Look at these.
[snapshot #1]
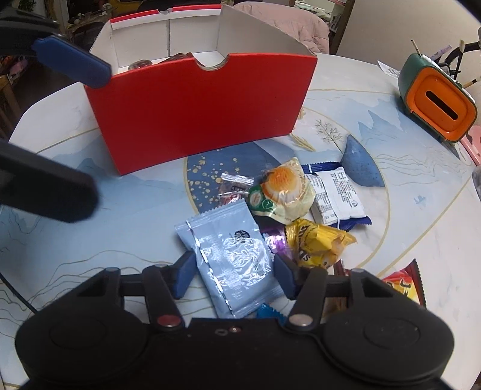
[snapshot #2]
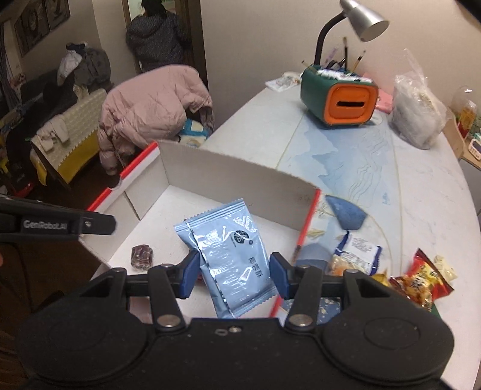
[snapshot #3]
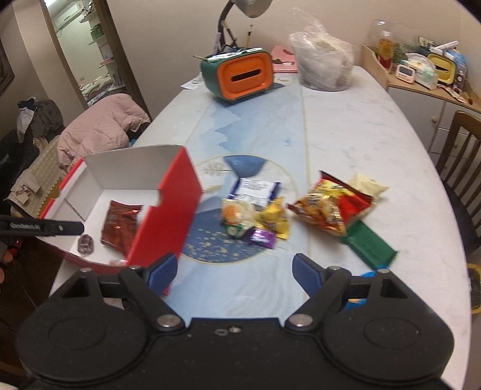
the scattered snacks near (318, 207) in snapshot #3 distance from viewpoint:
11.4 inches
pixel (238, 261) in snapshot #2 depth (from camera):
5.7 inches
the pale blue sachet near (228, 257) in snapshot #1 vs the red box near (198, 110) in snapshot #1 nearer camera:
The pale blue sachet
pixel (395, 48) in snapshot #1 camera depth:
24.6 inches
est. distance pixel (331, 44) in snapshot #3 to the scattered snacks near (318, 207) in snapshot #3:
22.7 inches
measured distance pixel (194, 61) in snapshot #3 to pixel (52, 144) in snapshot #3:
53.7 inches
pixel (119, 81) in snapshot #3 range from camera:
96.9 inches
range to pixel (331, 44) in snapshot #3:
20.2 inches
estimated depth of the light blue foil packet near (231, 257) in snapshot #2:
5.7 inches
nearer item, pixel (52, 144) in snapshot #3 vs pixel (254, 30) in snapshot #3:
Pixel (254, 30) in snapshot #3
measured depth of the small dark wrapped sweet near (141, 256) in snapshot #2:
12.3 inches
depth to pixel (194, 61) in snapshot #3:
38.7 inches
